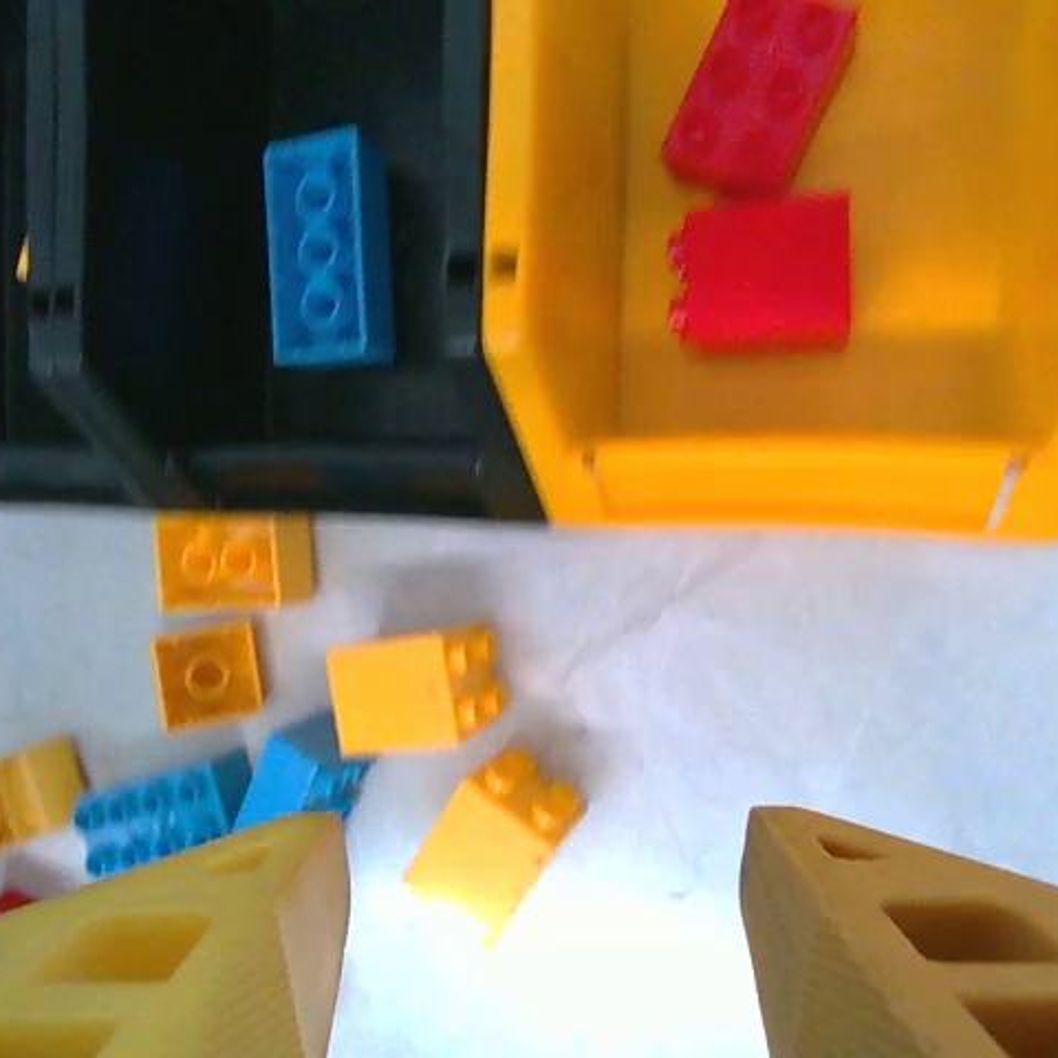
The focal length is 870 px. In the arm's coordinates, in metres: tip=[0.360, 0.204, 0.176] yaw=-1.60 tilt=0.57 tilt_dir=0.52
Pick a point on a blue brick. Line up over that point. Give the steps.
Blue brick: at (144, 821)
Spot straight below the gripper: (719, 662)
Offset right in the picture: about -0.193 m
Offset up in the picture: about -0.059 m
Picture right, in the arm's axes = (cos(yaw), sin(yaw)) = (cos(-1.60), sin(-1.60)) = (-0.029, -1.000)
Picture up, in the arm's axes = (-sin(yaw), cos(yaw)) = (1.000, -0.029)
Move = offset right * picture right + offset up * picture up = -0.193 * (-0.029, -1.000) + (-0.059) * (1.000, -0.029) = (-0.053, 0.195) m
Goal = tip + move = (0.360, 0.204) + (-0.053, 0.195) = (0.307, 0.399) m
Distance to move = sqrt((-0.053)^2 + 0.195^2) = 0.202 m
Lined up before the move (within 0.02 m)? 0.202 >= 0.02, so no
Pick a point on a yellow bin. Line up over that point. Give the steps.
Yellow bin: at (995, 142)
Spot straight below the gripper: (719, 662)
Offset right in the picture: about 0.072 m
Offset up in the picture: about 0.134 m
Picture right, in the arm's axes = (cos(yaw), sin(yaw)) = (cos(-1.60), sin(-1.60)) = (-0.029, -1.000)
Picture up, in the arm's axes = (-sin(yaw), cos(yaw)) = (1.000, -0.029)
Move = offset right * picture right + offset up * picture up = 0.072 * (-0.029, -1.000) + 0.134 * (1.000, -0.029) = (0.132, -0.076) m
Goal = tip + move = (0.360, 0.204) + (0.132, -0.076) = (0.492, 0.128) m
Distance to move = sqrt(0.132^2 + (-0.076)^2) = 0.152 m
Lined up before the move (within 0.02 m)? 0.152 >= 0.02, so no
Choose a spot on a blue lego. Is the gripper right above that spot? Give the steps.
Blue lego: at (325, 181)
Spot straight below the gripper: (719, 662)
Offset right in the picture: about -0.108 m
Offset up in the picture: about 0.143 m
Picture right, in the arm's axes = (cos(yaw), sin(yaw)) = (cos(-1.60), sin(-1.60)) = (-0.029, -1.000)
Picture up, in the arm's axes = (-sin(yaw), cos(yaw)) = (1.000, -0.029)
Move = offset right * picture right + offset up * picture up = -0.108 * (-0.029, -1.000) + 0.143 * (1.000, -0.029) = (0.146, 0.104) m
Goal = tip + move = (0.360, 0.204) + (0.146, 0.104) = (0.506, 0.308) m
Distance to move = sqrt(0.146^2 + 0.104^2) = 0.179 m
Lined up (within 0.02 m)? 0.179 >= 0.02, so no
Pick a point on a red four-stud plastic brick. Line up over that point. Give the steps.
Red four-stud plastic brick: at (774, 56)
Spot straight below the gripper: (719, 662)
Offset right in the picture: about 0.020 m
Offset up in the picture: about 0.156 m
Picture right, in the arm's axes = (cos(yaw), sin(yaw)) = (cos(-1.60), sin(-1.60)) = (-0.029, -1.000)
Picture up, in the arm's axes = (-sin(yaw), cos(yaw)) = (1.000, -0.029)
Move = offset right * picture right + offset up * picture up = 0.020 * (-0.029, -1.000) + 0.156 * (1.000, -0.029) = (0.155, -0.025) m
Goal = tip + move = (0.360, 0.204) + (0.155, -0.025) = (0.515, 0.179) m
Distance to move = sqrt(0.155^2 + (-0.025)^2) = 0.157 m
Lined up before the move (within 0.02 m)? 0.157 >= 0.02, so no
